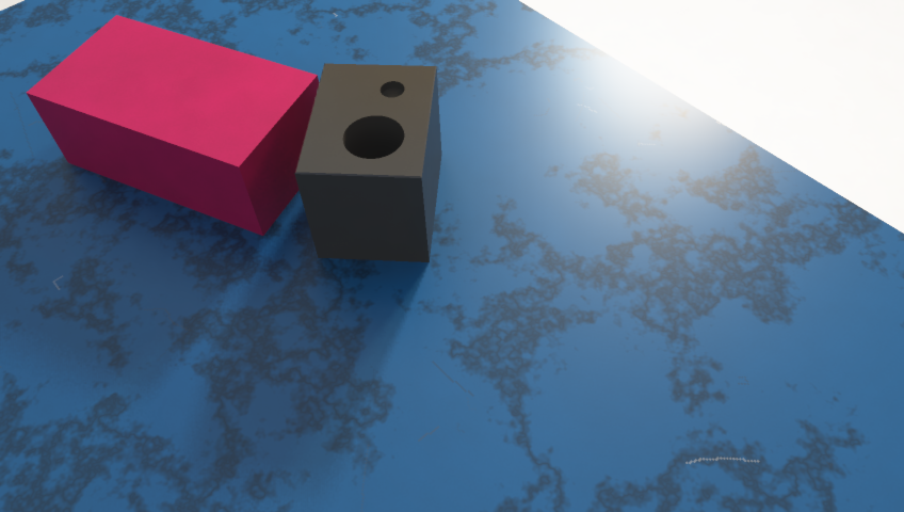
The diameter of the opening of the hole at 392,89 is 1.0 centimeters.
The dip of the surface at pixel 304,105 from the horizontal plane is 90 deg.
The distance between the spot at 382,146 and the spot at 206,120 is 7.3 centimeters.
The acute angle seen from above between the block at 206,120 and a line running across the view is 25 deg.
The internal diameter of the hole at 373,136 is 2.4 centimeters.
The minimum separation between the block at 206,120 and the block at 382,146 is 0.6 centimeters.
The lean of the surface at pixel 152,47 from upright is 90 deg.
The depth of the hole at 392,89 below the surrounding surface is 0.4 centimeters.
